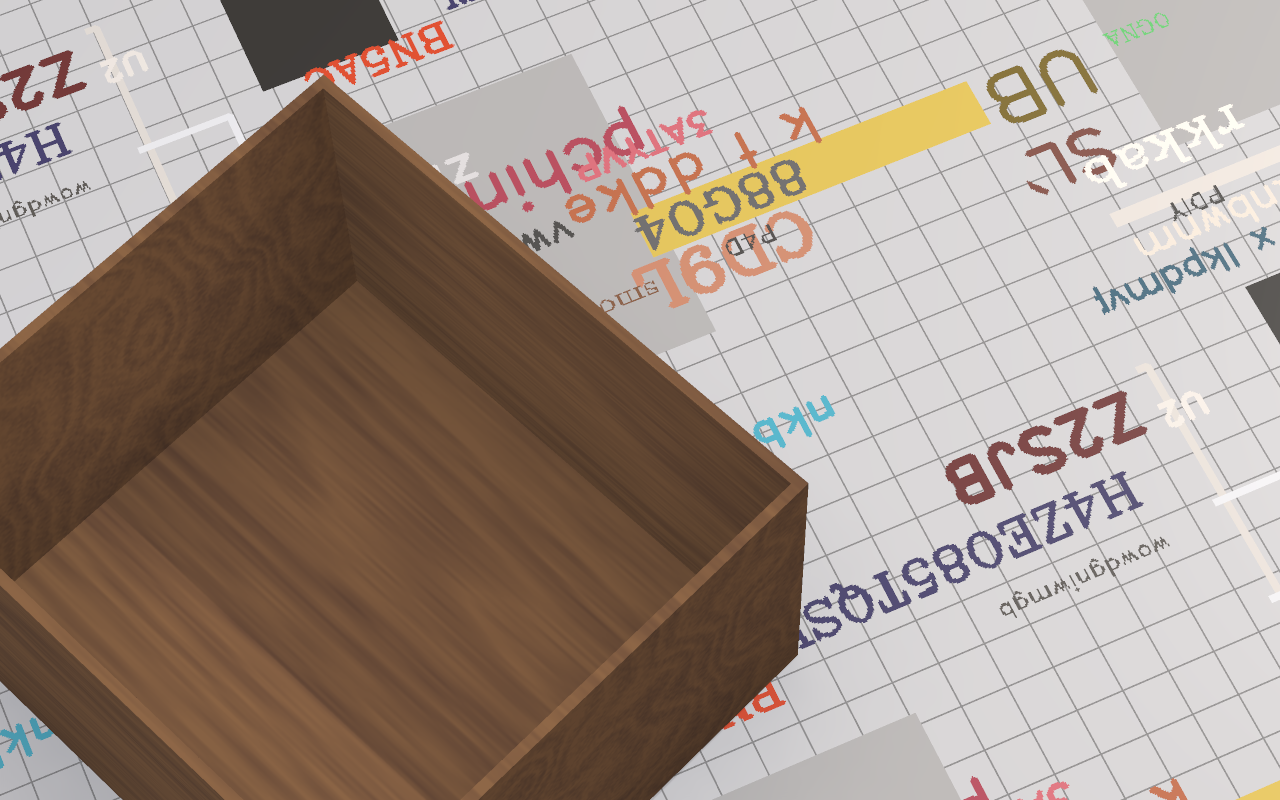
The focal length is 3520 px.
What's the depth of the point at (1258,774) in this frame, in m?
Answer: The camera is separated from the point at (1258,774) by 0.730 metres.
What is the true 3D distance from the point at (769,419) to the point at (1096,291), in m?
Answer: In the real scene, the point at (769,419) and the point at (1096,291) are separated by 0.080 metres, point to point.
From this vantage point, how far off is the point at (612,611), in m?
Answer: The point at (612,611) is at a depth of 0.746 metres.
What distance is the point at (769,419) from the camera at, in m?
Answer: The image puts the point at (769,419) at a depth of 0.770 metres.
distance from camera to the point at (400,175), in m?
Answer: The point at (400,175) appears at a camera distance of 0.715 metres.
